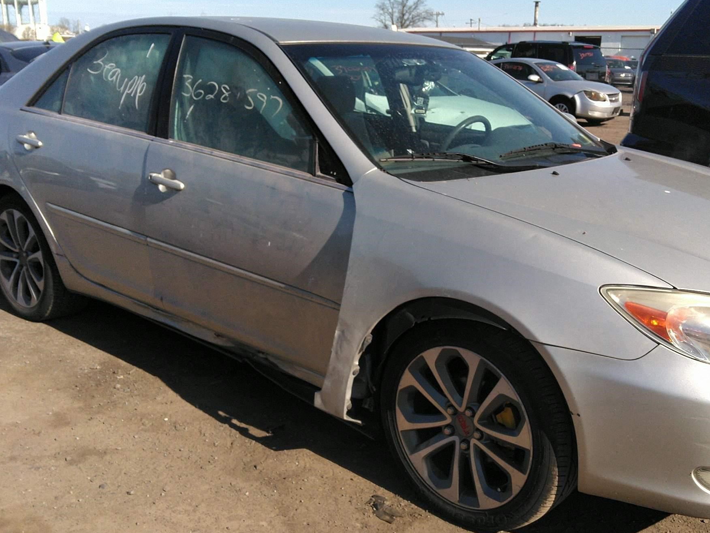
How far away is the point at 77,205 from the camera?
12.7ft

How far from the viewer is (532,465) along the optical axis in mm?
2393

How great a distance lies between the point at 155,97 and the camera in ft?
11.8

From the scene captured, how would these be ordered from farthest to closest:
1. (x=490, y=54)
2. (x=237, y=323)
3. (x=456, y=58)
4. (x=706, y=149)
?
(x=490, y=54) → (x=706, y=149) → (x=456, y=58) → (x=237, y=323)

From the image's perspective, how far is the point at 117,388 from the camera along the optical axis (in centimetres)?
377

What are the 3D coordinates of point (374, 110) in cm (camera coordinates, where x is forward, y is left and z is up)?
(312, -8, 62)

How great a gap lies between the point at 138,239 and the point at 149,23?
1032 millimetres

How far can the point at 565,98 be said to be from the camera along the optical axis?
16783 millimetres

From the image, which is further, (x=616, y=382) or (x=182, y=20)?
(x=182, y=20)

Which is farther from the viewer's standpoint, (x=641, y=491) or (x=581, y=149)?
(x=581, y=149)

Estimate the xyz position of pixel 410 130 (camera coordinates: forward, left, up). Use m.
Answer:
(3.10, -0.22, 0.54)

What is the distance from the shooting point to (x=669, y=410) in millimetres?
2087

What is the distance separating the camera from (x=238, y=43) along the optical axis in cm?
331

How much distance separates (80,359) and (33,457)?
0.97 meters

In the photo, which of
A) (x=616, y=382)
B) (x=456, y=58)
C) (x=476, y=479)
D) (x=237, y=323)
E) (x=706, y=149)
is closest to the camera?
(x=616, y=382)

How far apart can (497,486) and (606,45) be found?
47.8 m

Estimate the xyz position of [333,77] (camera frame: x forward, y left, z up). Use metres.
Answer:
(3.13, 0.08, 0.75)

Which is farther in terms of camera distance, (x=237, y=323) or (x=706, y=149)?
(x=706, y=149)

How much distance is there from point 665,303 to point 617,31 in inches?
1943

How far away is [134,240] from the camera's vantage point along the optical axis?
141 inches

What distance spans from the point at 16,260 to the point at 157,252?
147cm

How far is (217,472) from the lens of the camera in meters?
3.03

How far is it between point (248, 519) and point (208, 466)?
41cm
